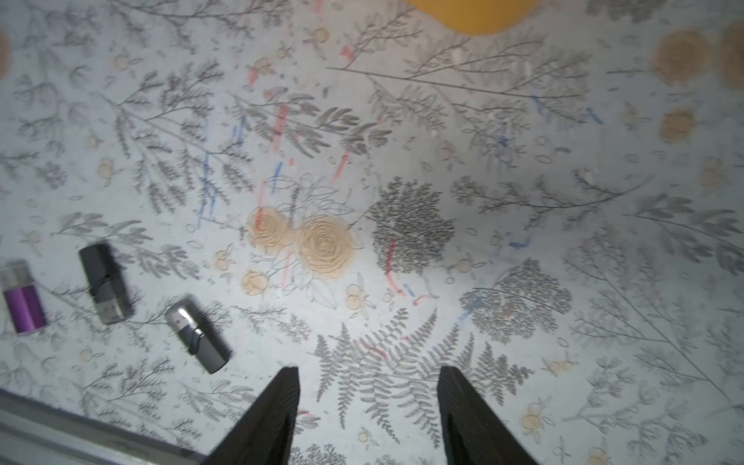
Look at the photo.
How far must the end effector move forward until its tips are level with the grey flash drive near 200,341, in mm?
Around 71mm to go.
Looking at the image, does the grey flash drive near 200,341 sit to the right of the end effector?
No
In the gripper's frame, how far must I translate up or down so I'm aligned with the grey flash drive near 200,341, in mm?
Move 61mm down.
